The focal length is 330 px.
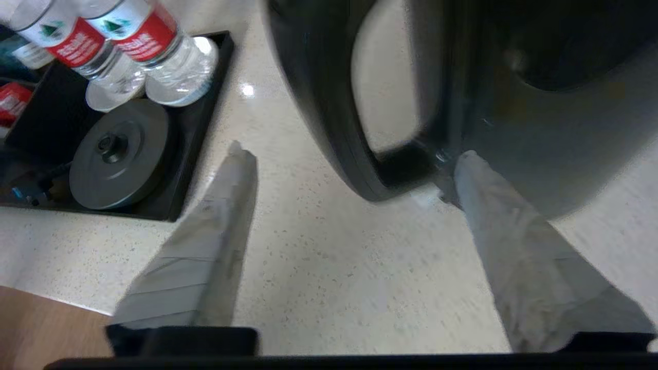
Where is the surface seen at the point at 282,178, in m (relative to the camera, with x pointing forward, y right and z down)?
(0.313, -0.043, -0.006)

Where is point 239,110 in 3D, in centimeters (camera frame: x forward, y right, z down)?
(36.7, -9.8, -8.2)

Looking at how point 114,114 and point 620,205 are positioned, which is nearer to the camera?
point 620,205

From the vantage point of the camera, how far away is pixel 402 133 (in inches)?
11.38

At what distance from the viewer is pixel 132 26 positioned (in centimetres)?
31.7

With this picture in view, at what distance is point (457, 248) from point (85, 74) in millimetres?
458

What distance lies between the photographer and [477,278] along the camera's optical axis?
22.6cm

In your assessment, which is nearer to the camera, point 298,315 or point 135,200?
point 298,315

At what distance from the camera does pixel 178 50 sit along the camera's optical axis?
359mm

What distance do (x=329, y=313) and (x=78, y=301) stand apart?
0.896 feet

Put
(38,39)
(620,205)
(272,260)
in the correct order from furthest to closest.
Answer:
(38,39), (272,260), (620,205)

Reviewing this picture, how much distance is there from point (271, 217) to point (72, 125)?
13.18 inches

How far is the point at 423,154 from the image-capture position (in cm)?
17.7

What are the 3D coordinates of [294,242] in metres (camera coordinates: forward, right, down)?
(0.283, -0.028, 0.050)

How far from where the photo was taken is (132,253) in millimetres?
340

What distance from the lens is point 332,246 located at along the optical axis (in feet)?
0.887

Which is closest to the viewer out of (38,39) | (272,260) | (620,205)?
(620,205)

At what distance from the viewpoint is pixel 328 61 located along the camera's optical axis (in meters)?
0.093

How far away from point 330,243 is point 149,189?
0.213m

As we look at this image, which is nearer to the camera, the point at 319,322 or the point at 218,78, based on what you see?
the point at 319,322

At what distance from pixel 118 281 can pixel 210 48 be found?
0.279 meters

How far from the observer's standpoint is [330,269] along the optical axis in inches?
10.38

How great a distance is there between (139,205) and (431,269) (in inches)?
11.88
